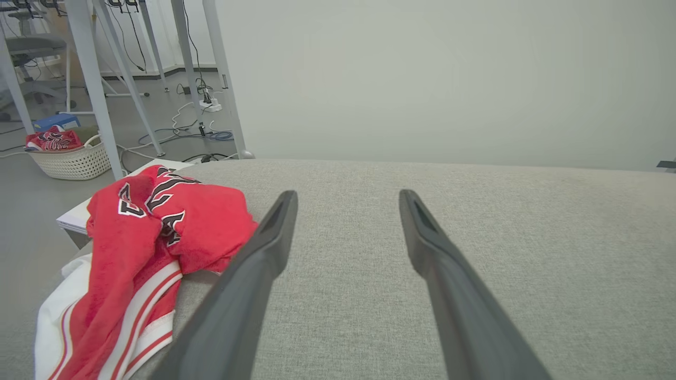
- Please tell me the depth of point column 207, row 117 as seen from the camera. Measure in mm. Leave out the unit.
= 1722
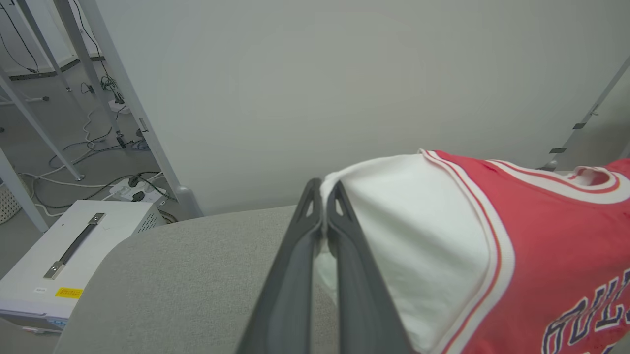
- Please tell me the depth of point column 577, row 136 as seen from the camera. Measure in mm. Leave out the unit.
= 737
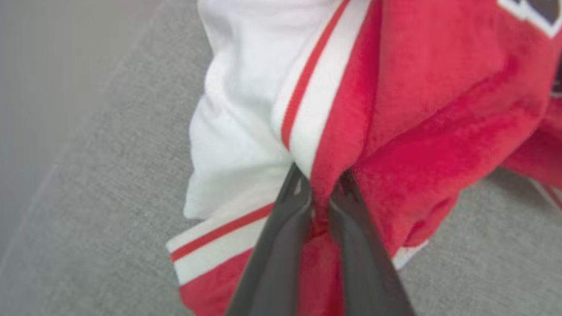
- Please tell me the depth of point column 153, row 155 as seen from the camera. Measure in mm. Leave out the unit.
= 161
